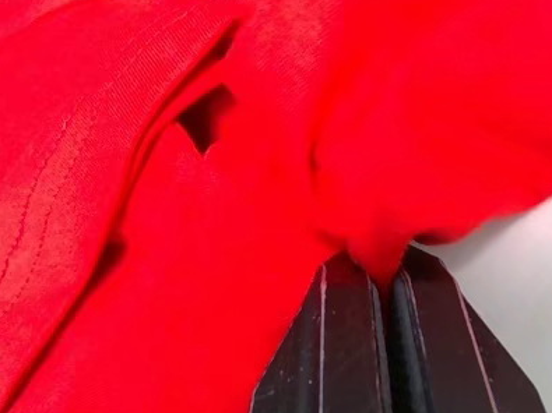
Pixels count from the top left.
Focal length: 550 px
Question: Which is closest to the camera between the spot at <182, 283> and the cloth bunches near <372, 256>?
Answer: The cloth bunches near <372, 256>.

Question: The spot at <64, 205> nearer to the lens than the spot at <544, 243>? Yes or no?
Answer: No.

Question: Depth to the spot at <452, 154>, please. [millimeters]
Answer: 85 mm.

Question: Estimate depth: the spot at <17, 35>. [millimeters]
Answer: 167 mm.

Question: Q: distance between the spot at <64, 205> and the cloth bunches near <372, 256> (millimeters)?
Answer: 78 mm.

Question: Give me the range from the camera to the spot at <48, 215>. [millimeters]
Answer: 130 mm.

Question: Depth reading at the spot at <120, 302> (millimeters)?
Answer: 118 mm.

